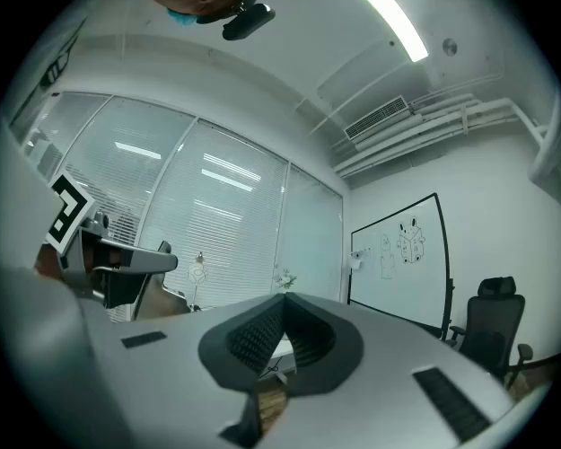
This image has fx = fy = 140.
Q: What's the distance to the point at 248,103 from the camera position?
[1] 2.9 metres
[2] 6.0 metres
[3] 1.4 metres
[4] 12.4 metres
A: 3
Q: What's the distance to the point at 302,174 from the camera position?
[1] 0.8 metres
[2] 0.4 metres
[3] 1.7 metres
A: 3
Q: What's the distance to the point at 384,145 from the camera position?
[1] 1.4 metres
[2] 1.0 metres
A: 1
